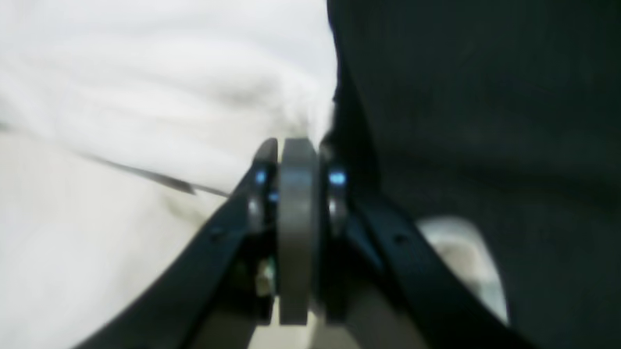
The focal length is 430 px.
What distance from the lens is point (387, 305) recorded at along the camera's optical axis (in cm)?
7.3

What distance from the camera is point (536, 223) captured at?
0.161 meters

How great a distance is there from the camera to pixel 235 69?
0.194 meters

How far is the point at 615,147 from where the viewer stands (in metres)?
0.158

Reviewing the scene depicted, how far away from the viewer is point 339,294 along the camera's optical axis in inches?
3.83

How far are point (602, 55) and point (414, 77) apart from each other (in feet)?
0.225

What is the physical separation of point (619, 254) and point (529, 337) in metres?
0.044

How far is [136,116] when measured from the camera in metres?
0.204

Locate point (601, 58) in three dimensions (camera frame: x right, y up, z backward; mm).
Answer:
(109, 43, -163)

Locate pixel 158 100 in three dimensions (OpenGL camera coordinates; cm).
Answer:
(-7.2, 3.5, -20.4)

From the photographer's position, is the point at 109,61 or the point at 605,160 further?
the point at 109,61

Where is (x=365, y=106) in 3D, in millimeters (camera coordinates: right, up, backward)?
(23, 28, -184)

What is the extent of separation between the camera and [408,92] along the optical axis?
180 mm

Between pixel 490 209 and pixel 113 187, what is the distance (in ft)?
0.569

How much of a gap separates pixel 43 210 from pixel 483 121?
217 millimetres

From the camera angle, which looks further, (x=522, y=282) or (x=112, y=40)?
(x=112, y=40)

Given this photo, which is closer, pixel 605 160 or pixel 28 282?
pixel 605 160

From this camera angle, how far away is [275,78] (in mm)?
189

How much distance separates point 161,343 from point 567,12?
184mm

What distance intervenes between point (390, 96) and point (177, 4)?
0.116 metres

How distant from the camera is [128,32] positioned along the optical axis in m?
0.220
